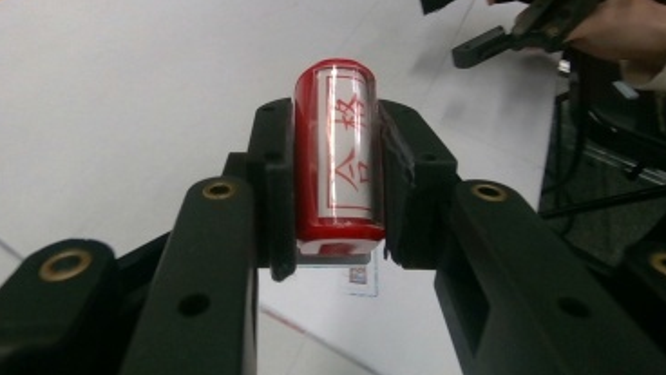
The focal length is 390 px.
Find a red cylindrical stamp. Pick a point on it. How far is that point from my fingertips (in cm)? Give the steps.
Where the fingertips would meet: at (323, 153), depth: about 10.8 cm
Red cylindrical stamp: at (339, 182), depth: about 9.6 cm
Ahead = object depth - fingertip depth = 9.6 - 10.8 = -1.2 cm
Right of the fingertips: about 0.3 cm
Down from the fingertips: about 0.7 cm
Straight-line distance = sqrt(ahead^2 + right^2 + down^2) = sqrt((-1.2)^2 + 0.3^2 + 0.7^2) = 1.4 cm
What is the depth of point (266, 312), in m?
0.220
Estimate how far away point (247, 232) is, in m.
0.067
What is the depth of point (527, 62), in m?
0.397
